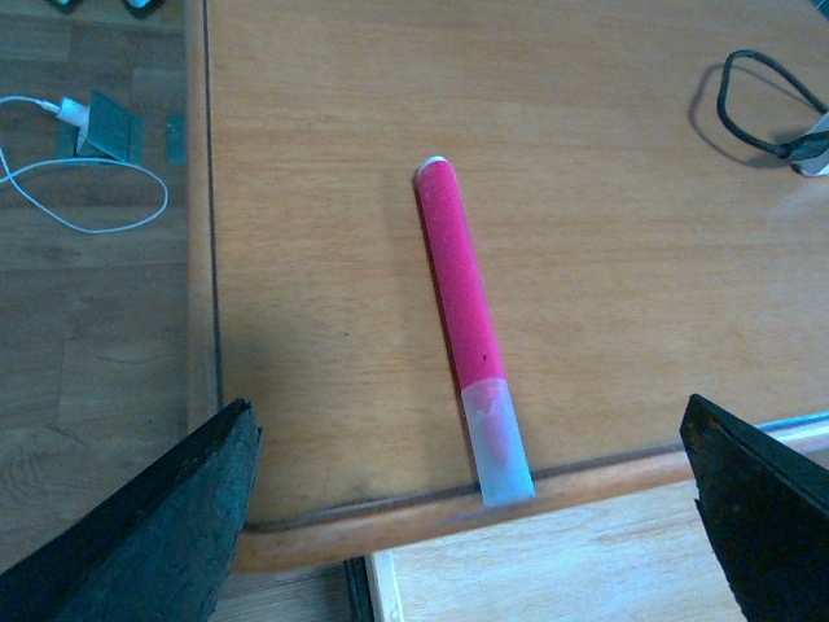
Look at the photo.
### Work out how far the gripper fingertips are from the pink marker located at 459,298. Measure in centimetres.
The Euclidean distance from the gripper fingertips to the pink marker located at 459,298 is 7.9 centimetres.

